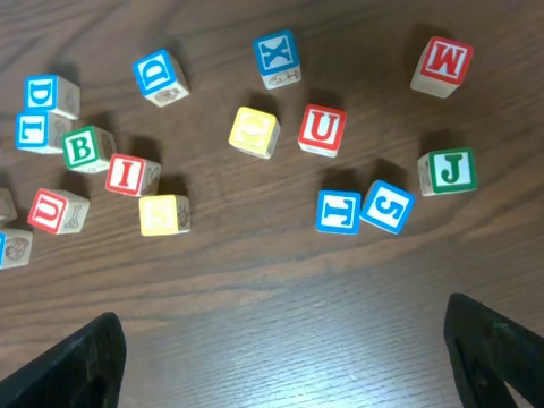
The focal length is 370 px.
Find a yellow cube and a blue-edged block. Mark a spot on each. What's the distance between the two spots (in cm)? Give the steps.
Yellow cube: pixel (255, 130), depth ≈ 27.7 cm
Blue-edged block: pixel (338, 203), depth ≈ 26.6 cm
Difference across the image ≈ 8.1 cm
Depth difference = 27.7 - 26.6 = 1.1 cm
Total distance = √(difference across the image² + depth difference²) = √(8.1² + 1.1²) = 8.2 cm
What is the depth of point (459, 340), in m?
0.089
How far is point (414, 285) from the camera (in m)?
0.286
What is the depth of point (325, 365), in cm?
29.3
